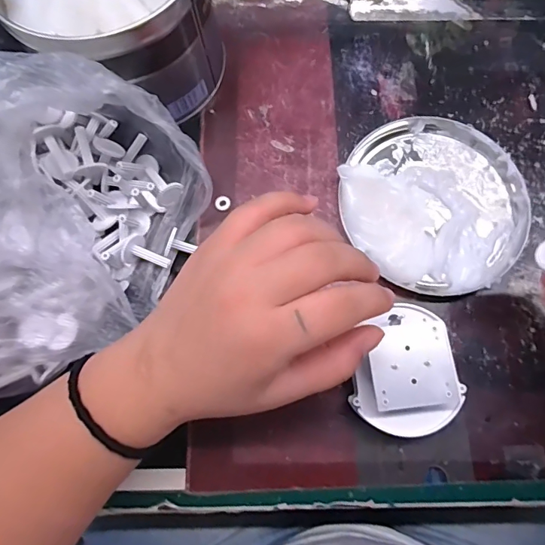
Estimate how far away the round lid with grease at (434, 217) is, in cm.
29.9
